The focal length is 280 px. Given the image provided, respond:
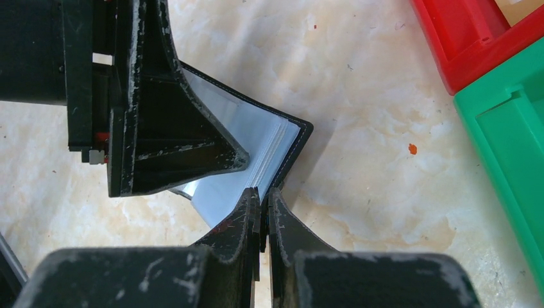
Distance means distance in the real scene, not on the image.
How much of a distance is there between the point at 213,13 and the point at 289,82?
12.2 centimetres

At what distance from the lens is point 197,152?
164mm

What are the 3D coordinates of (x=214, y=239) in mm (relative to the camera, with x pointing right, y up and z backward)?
(-17, -24, -81)

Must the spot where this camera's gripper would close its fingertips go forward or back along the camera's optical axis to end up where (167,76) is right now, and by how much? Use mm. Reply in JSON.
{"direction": "back", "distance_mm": 22}

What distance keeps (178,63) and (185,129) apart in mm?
39

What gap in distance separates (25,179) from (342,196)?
458 millimetres

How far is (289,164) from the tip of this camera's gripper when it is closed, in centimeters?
4.7

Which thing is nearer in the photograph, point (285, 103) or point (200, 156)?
point (200, 156)

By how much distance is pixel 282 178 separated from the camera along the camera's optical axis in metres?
0.194

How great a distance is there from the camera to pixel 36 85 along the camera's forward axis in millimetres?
128

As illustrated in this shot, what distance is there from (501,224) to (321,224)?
0.103 m

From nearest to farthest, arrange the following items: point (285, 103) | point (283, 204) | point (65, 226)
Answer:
point (283, 204) < point (285, 103) < point (65, 226)

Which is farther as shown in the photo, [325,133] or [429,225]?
[325,133]

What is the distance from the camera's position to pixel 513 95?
0.120m

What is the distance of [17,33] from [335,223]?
0.642ft

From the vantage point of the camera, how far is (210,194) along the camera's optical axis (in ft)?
0.722

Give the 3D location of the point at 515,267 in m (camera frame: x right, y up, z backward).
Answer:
(0.129, -0.059, -0.145)

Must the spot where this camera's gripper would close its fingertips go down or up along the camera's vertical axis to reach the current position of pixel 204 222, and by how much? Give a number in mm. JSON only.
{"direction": "down", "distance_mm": 38}

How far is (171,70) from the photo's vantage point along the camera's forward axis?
125 mm

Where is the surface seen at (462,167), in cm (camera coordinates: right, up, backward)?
(11.3, -0.7, -16.2)

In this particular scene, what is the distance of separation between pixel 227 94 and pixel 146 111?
3.83 inches

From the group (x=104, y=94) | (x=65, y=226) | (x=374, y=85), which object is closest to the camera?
(x=104, y=94)

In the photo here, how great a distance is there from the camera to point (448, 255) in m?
0.159

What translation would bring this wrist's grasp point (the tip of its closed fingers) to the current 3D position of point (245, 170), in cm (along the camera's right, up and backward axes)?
(-1.6, 1.0, -5.5)

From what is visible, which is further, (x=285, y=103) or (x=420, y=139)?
(x=285, y=103)

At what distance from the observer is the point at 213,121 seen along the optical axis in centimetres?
15.7

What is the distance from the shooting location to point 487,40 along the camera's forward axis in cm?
12.4
